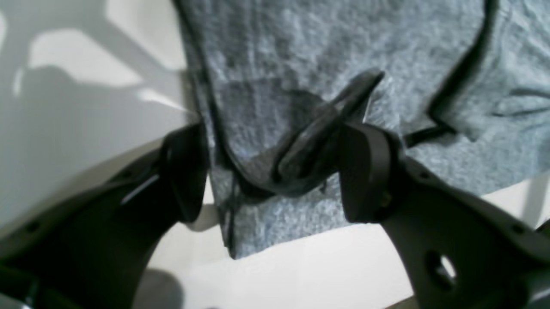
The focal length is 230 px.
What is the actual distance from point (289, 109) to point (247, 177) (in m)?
0.038

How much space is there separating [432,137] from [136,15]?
6.84 inches

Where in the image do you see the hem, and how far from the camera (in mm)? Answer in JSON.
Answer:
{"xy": [326, 124], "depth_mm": 114}

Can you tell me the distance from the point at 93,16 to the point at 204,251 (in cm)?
12.5

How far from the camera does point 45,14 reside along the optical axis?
82mm

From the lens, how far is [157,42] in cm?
9.6

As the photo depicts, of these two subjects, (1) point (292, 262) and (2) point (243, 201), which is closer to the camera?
(2) point (243, 201)

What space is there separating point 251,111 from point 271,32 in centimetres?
3.3

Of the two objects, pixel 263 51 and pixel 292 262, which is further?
pixel 292 262

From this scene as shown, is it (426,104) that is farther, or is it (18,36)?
(426,104)

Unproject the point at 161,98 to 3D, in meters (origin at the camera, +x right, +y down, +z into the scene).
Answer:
(-0.053, -0.026, 0.104)

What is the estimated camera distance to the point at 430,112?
5.68 inches

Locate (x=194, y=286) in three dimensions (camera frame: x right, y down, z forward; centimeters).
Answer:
(-5.4, 8.2, 14.7)

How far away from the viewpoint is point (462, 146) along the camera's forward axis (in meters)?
0.162

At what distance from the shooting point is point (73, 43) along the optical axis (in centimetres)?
8.8

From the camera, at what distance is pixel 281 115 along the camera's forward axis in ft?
0.356

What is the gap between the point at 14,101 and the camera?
8.8cm

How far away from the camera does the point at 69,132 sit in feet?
0.320
